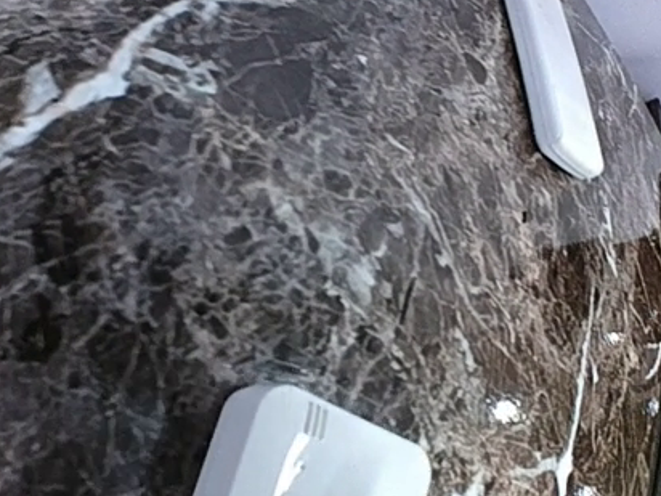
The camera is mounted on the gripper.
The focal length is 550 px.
Tell me how far into the scene the spot at column 448, row 243 sits, measured from the camera.

0.184m.

Depth to the spot at column 145, row 292, please.

0.110m.

Guess how far the spot at column 105, row 333 is from the lens.

0.102m.

